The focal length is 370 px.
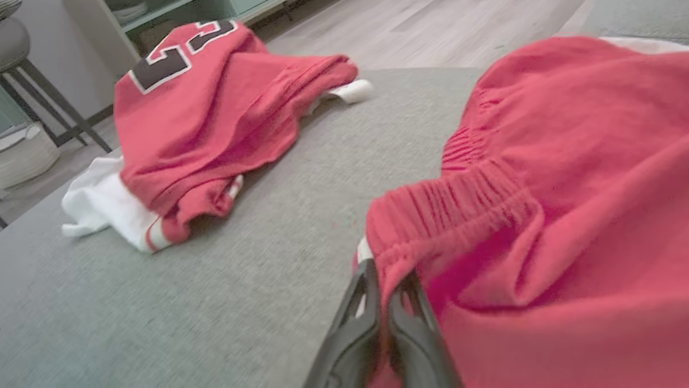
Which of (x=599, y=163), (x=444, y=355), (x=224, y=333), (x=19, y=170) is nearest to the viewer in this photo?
(x=444, y=355)

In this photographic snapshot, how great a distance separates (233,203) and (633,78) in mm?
212

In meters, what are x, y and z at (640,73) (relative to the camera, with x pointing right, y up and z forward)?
(0.117, 0.048, 0.141)

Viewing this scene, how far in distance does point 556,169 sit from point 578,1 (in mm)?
1590

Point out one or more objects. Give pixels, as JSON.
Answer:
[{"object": "shorts", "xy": [654, 241]}]

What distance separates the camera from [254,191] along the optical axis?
0.787ft

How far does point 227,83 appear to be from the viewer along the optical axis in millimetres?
278

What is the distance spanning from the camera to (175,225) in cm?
21.9

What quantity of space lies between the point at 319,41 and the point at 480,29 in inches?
31.08

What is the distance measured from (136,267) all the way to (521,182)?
211mm

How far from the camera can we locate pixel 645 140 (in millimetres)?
125

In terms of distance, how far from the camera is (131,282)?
214 millimetres

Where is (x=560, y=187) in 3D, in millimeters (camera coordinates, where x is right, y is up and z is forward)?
(74, 3, 123)

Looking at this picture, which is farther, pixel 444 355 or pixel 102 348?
pixel 102 348

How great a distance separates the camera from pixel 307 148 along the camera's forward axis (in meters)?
0.263

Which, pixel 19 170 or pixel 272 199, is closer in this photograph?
pixel 272 199

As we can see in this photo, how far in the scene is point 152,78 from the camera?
30.9 centimetres

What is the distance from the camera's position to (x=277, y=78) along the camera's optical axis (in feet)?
0.926
